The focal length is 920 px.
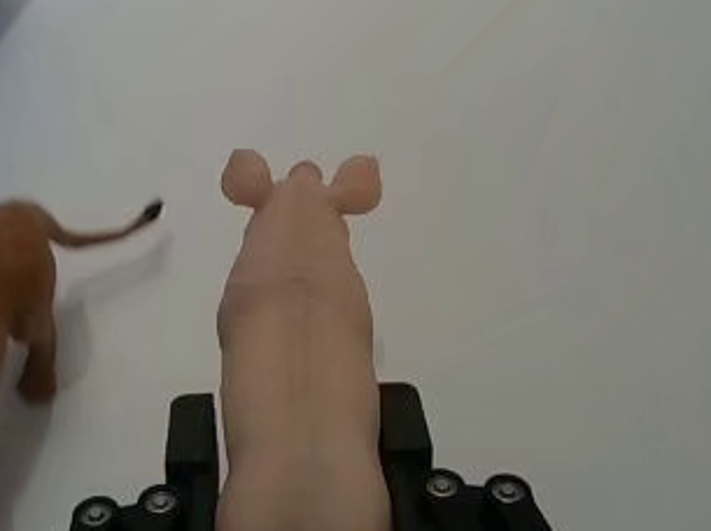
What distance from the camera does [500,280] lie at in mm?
256

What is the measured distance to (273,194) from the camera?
18.4 cm

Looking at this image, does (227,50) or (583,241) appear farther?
(227,50)

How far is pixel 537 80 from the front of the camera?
0.982 ft

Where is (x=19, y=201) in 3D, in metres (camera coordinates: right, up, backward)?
(-0.074, 0.014, -0.196)

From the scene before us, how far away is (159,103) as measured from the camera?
277mm

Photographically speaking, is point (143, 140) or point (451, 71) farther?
point (451, 71)

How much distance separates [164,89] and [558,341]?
138mm

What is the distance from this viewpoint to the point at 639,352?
0.25 metres

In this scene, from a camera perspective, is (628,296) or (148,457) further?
(628,296)

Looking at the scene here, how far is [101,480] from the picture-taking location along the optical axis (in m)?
0.21

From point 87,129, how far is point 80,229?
3.6 centimetres

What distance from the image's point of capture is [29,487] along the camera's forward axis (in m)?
0.21

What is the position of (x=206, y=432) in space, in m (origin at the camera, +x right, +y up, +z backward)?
(-0.026, -0.029, -0.162)

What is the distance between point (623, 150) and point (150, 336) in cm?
15.4

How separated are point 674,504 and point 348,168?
11.3 cm

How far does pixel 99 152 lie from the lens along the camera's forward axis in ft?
0.86
